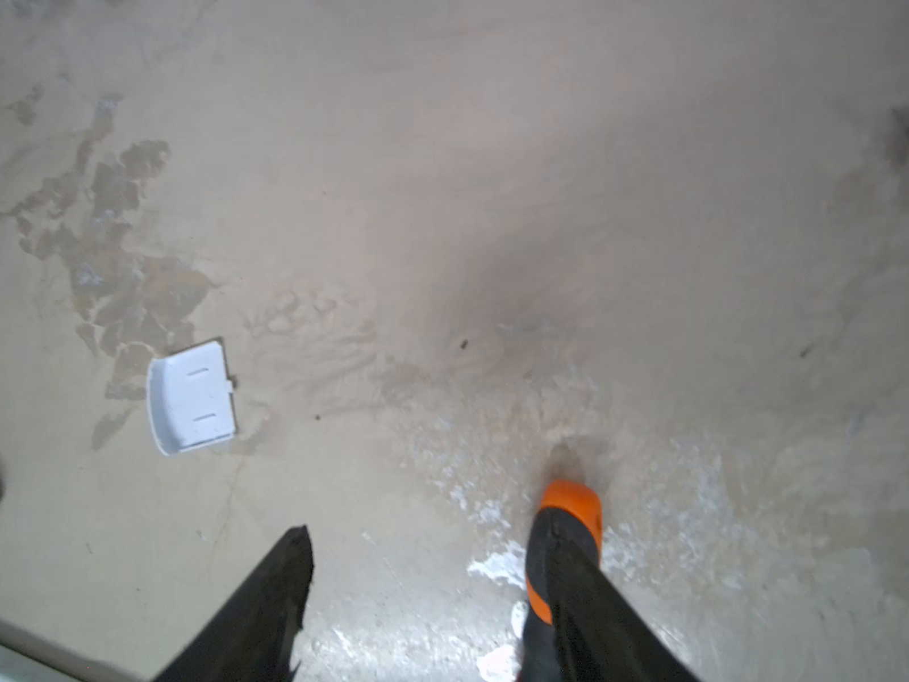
Does the white battery cover at 194,398 fit in 30 mm of space side to side?
Answer: No
What distance is the screwdriver handle at 571,502 from the camera at in millimeters? Number only.
Answer: 140
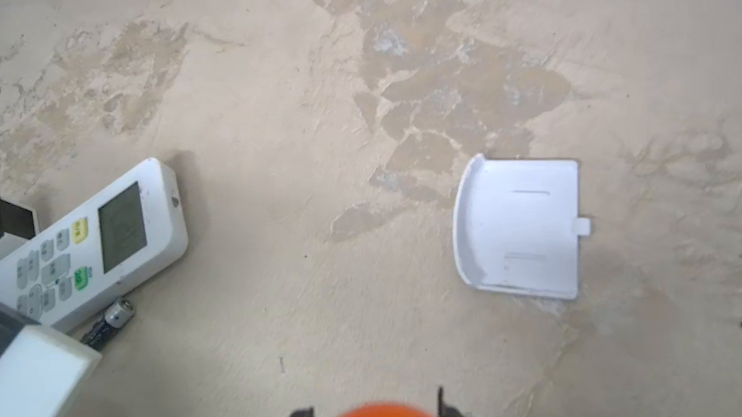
Does the white curved plastic battery cover at 517,231 fit in 100 mm of space side to side?
Answer: Yes
What distance is the white curved plastic battery cover at 517,231 from the camera at in millimeters? Number only.
Answer: 173
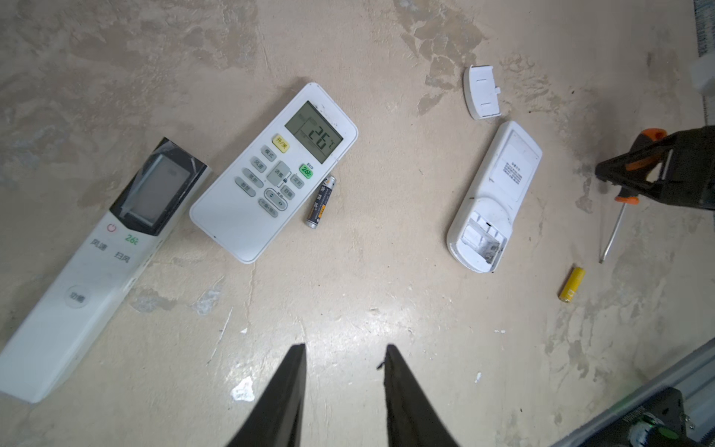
What distance is the white remote control at 499,185 from the camera at in millimeters? Number only.
Answer: 247
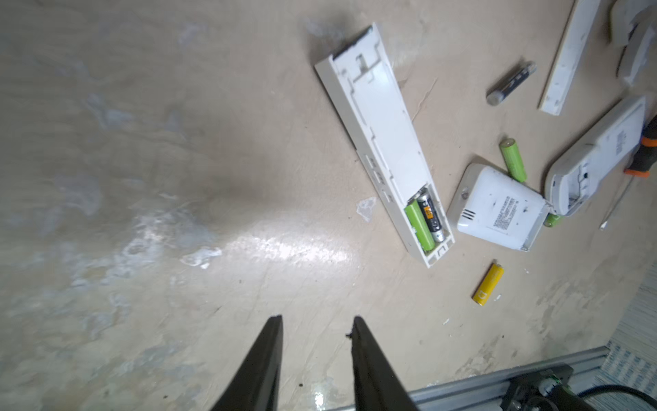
What distance is the squat remote at 498,210 from the camera at in millimeters? Number only.
Answer: 191
